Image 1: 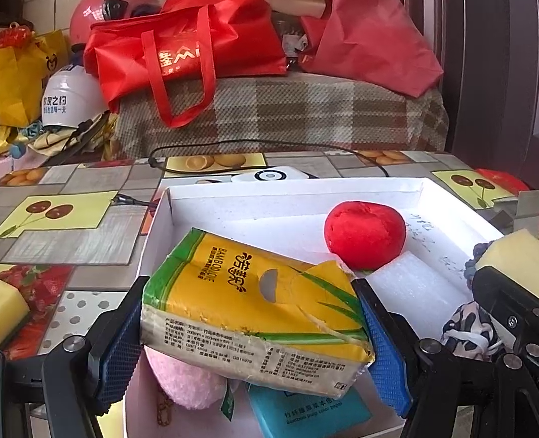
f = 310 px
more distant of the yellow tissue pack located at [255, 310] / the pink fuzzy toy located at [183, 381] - The pink fuzzy toy
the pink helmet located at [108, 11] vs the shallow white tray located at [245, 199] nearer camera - The shallow white tray
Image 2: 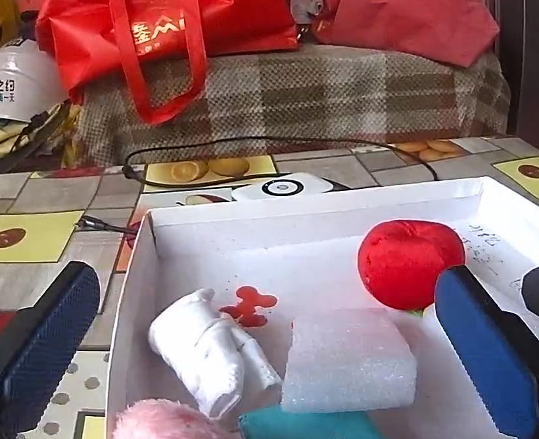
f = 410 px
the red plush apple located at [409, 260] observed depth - 9 inches
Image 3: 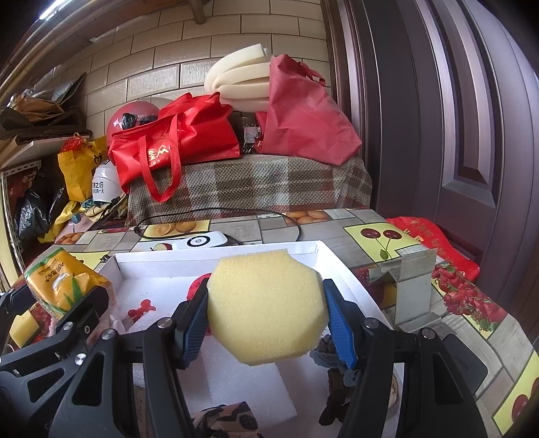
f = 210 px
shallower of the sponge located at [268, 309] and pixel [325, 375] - The sponge located at [268, 309]
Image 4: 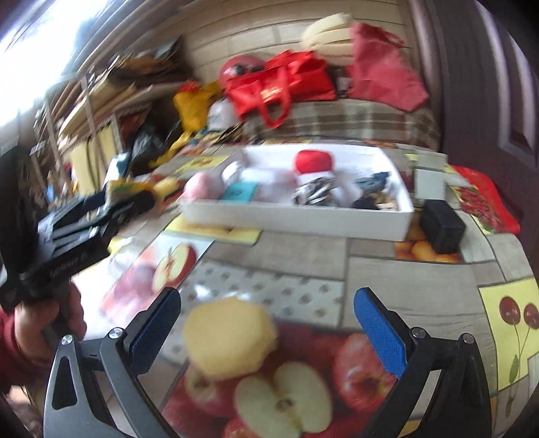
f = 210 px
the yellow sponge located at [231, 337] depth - 5 inches
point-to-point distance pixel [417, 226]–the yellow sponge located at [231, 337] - 10 inches
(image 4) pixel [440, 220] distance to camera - 7 inches
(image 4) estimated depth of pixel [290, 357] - 5 inches
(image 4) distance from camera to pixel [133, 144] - 37 inches
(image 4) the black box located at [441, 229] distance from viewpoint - 6 inches
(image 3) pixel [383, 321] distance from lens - 5 inches
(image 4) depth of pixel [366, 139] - 23 inches
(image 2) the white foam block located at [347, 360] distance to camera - 6 inches
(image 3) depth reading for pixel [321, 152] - 19 inches
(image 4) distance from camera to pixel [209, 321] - 5 inches
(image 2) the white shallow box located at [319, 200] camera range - 12 inches
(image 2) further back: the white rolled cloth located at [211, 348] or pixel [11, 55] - Pixel [11, 55]
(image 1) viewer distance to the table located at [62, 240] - 11 inches
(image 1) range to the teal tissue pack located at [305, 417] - 5 inches
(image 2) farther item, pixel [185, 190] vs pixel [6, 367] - Pixel [185, 190]
